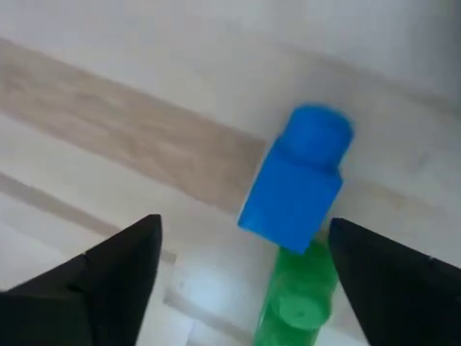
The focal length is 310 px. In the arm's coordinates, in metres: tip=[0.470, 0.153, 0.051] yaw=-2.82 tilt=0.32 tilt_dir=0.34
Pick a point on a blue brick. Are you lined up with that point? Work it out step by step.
Blue brick: at (296, 184)
Going straight down, the gripper lands at: (261, 197)
Offset right in the picture ≈ 0.013 m
Offset up in the picture ≈ 0.008 m
Picture right, in the arm's axes = (cos(yaw), sin(yaw)) = (cos(-2.82), sin(-2.82)) = (-0.949, -0.316)
Picture up, in the arm's axes = (-sin(yaw), cos(yaw)) = (0.316, -0.949)
Move = offset right × picture right + offset up × picture up = 0.013 × (-0.949, -0.316) + 0.008 × (0.316, -0.949) = (-0.010, -0.012) m
New position = tip + move = (0.470, 0.153) + (-0.010, -0.012) = (0.460, 0.141) m
Length of the move = √((-0.010)² + (-0.012)²) = 0.016 m
Lined up (within 0.02 m)? 0.016 < 0.02, so yes
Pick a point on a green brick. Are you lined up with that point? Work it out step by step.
Green brick: at (295, 309)
Going straight down, the gripper lands at: (261, 197)
Offset right in the picture ≈ 0.019 m
Offset up in the picture ≈ -0.051 m
Picture right, in the arm's axes = (cos(yaw), sin(yaw)) = (cos(-2.82), sin(-2.82)) = (-0.949, -0.316)
Picture up, in the arm's axes = (-sin(yaw), cos(yaw)) = (0.316, -0.949)
Move = offset right × picture right + offset up × picture up = 0.019 × (-0.949, -0.316) + (-0.051) × (0.316, -0.949) = (-0.034, 0.042) m
New position = tip + move = (0.470, 0.153) + (-0.034, 0.042) = (0.436, 0.195) m
Length of the move = √((-0.034)² + 0.042²) = 0.054 m
Lined up (within 0.02 m)? 0.054 ≥ 0.02, so no
